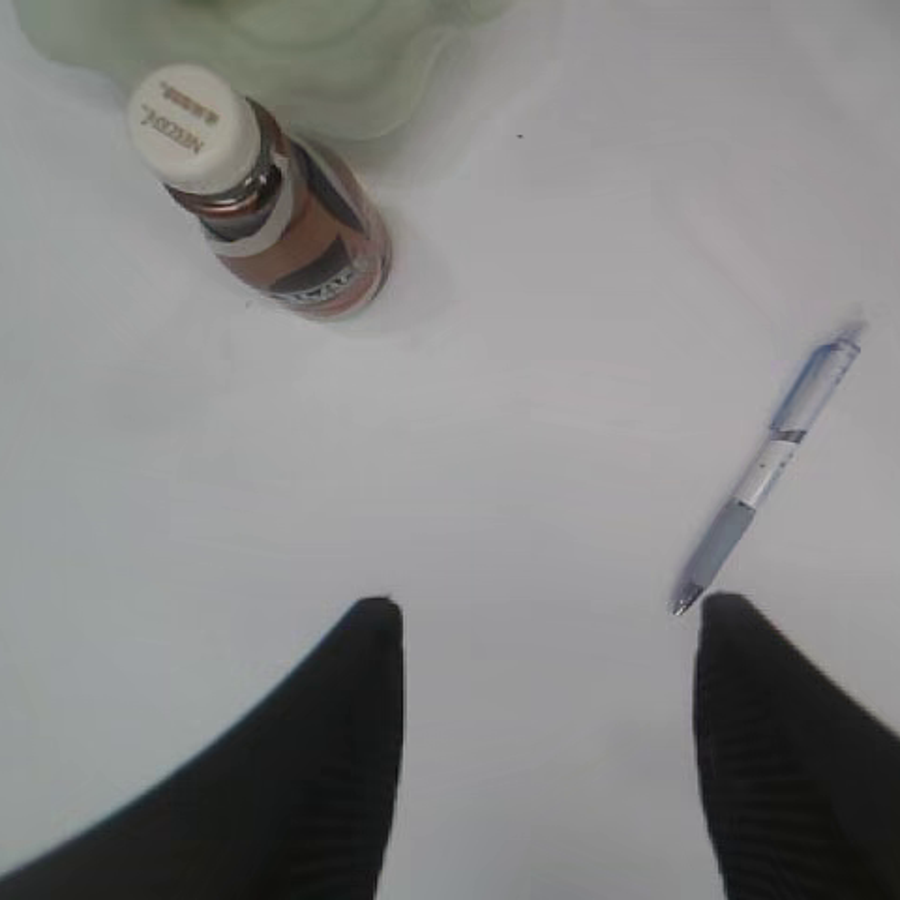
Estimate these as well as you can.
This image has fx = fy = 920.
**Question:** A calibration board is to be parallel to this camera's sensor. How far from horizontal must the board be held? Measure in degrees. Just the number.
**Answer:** 7

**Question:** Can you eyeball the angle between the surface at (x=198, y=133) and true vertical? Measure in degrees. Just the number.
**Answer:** 82

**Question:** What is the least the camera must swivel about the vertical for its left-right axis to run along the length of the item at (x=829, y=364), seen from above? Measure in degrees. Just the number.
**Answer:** 57

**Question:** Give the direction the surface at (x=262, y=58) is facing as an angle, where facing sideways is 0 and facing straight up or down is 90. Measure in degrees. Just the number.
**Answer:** 85

